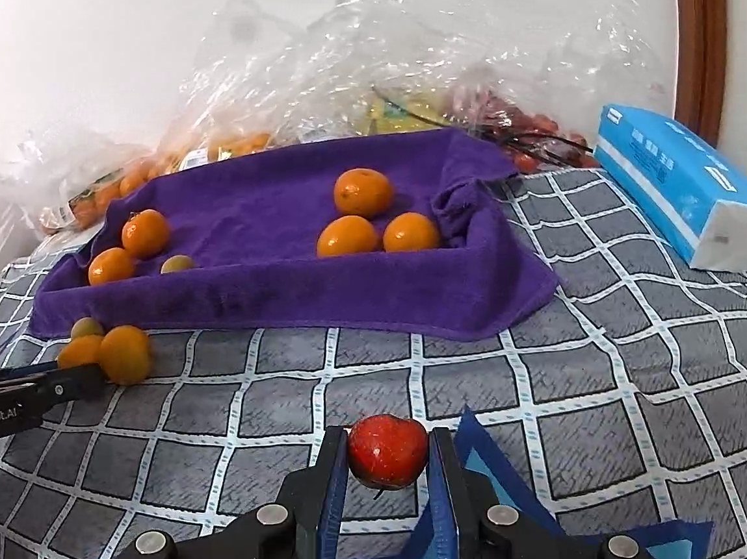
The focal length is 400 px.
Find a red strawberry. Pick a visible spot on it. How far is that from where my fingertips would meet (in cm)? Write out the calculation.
Where the fingertips would meet: pixel (390, 448), depth ≈ 12.9 cm
Red strawberry: pixel (388, 450), depth ≈ 10.8 cm
Ahead = object depth − fingertip depth = 10.8 − 12.9 = -2.1 cm
Right of the fingertips ≈ -0.1 cm
Down from the fingertips ≈ -0.5 cm
Distance = √(ahead² + right² + down²) = √((-2.1)² + (-0.1)² + (-0.5)²) = 2.2 cm
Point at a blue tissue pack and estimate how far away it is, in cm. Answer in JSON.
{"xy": [686, 187], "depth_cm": 18.7}
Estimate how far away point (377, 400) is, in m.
0.167
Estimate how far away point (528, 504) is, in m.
0.127
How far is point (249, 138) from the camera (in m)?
0.398
